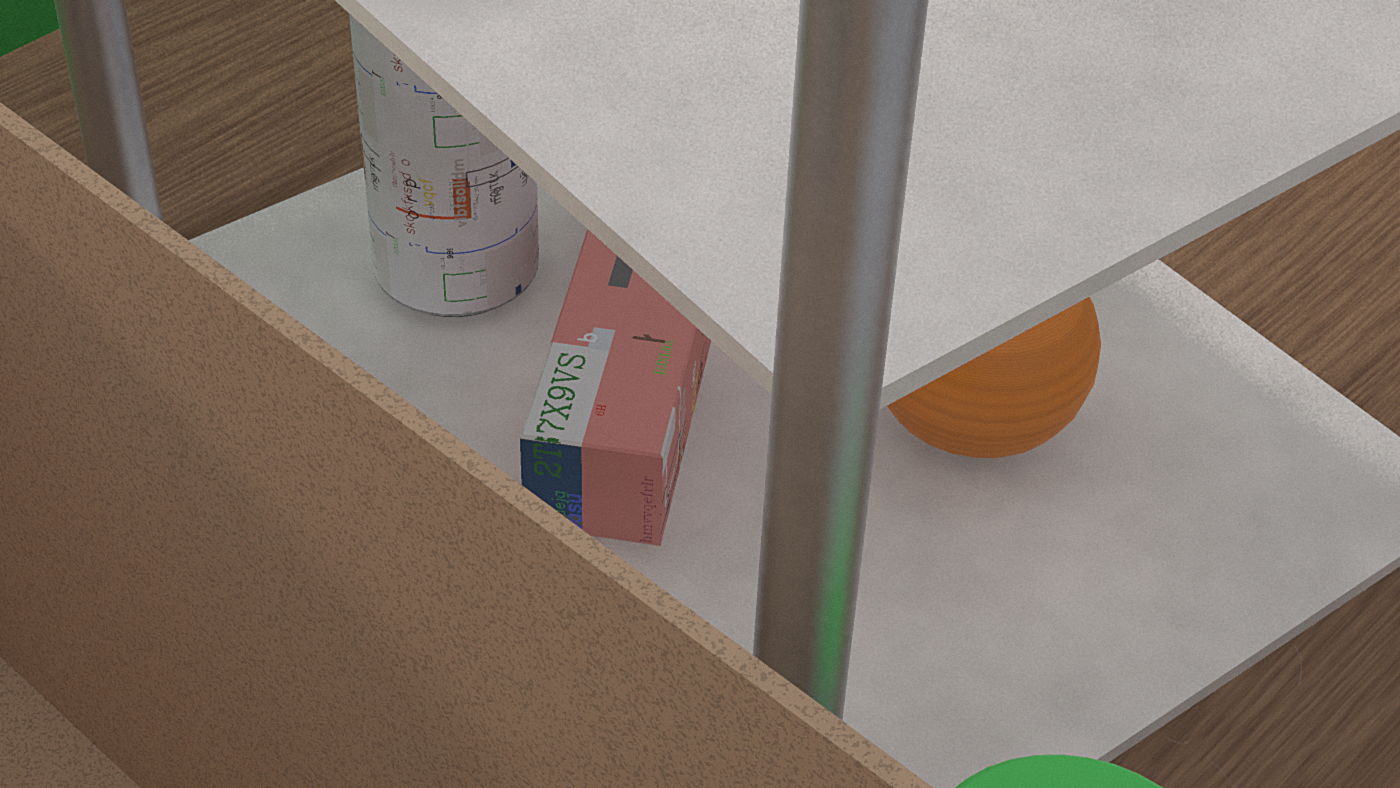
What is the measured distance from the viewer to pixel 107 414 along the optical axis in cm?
46.4

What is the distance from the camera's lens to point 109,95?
0.668 meters

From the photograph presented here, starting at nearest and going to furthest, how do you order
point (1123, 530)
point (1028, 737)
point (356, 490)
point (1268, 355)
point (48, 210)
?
point (356, 490)
point (48, 210)
point (1028, 737)
point (1123, 530)
point (1268, 355)

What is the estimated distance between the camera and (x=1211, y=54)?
0.498m

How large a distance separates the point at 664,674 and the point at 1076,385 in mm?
313

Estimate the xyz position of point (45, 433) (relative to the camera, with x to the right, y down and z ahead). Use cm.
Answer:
(-14.4, 0.9, 49.6)

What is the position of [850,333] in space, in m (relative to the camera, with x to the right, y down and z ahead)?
(0.026, -0.010, 0.384)

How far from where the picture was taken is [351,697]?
0.449 m

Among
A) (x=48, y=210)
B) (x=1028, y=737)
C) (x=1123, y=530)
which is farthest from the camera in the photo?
(x=1123, y=530)

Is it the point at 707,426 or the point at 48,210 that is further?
the point at 707,426

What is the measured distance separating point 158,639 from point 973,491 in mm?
254

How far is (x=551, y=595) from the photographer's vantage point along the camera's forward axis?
36.6 centimetres

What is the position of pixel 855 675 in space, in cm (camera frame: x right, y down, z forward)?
(4.2, 7.6, 61.1)

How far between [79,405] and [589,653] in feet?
0.521

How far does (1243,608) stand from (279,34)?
1.347 ft

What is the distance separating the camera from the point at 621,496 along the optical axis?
2.068ft

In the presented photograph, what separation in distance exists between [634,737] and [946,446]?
0.295 meters

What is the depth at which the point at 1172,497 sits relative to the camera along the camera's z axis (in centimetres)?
66.3

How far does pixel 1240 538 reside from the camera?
652mm

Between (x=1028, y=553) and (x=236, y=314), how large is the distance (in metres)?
0.310

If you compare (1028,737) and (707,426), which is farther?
(707,426)

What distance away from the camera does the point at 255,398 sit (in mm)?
409

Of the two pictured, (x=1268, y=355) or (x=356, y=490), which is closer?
(x=356, y=490)
